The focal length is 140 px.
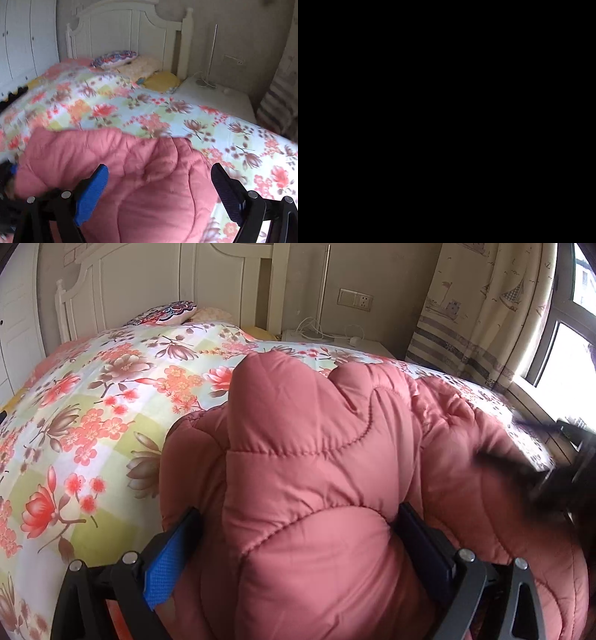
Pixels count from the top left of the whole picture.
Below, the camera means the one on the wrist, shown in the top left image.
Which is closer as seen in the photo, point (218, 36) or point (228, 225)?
point (228, 225)

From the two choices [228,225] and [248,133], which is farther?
[248,133]

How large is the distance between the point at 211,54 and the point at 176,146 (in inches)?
37.30

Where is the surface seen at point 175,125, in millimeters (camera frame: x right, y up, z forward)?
(69, -11, 366)

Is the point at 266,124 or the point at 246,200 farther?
the point at 266,124

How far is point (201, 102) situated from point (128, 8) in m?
1.025

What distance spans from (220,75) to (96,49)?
127.0 centimetres

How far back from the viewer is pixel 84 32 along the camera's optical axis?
1.263 meters

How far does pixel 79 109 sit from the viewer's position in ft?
1.304

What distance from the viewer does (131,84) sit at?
540mm

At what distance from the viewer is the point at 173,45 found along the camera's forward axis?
973 mm

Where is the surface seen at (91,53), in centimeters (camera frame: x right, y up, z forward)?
(-66.0, 77.0, 138.1)

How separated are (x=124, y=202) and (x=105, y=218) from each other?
25mm

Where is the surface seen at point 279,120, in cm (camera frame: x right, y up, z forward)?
(74.9, 1.7, 54.7)

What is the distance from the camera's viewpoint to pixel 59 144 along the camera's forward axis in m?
0.153

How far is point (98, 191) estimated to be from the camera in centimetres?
8.4

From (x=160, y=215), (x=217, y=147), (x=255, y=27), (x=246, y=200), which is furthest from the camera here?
(x=255, y=27)

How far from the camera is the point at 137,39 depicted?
1072 mm

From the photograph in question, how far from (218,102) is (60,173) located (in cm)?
83.9

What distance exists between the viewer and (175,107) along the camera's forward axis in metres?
0.430

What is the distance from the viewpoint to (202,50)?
2.990ft

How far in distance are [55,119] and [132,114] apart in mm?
235

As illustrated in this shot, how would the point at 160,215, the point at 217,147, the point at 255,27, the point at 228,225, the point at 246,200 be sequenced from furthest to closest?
the point at 255,27 → the point at 217,147 → the point at 228,225 → the point at 160,215 → the point at 246,200
